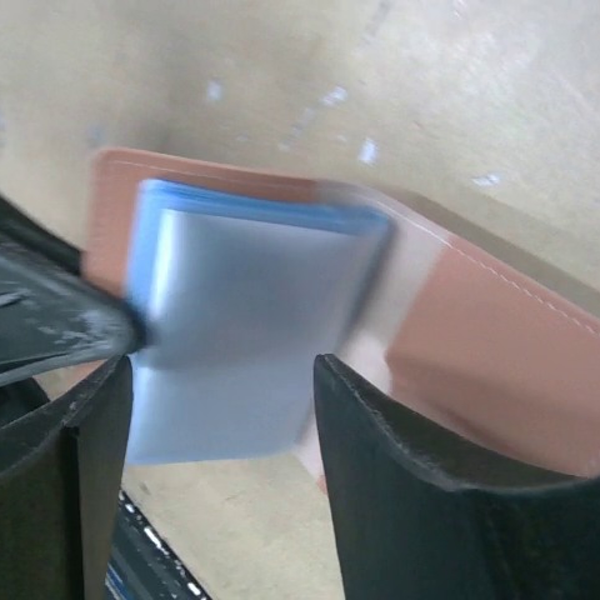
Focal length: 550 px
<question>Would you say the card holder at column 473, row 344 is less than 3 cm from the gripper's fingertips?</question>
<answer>nope</answer>
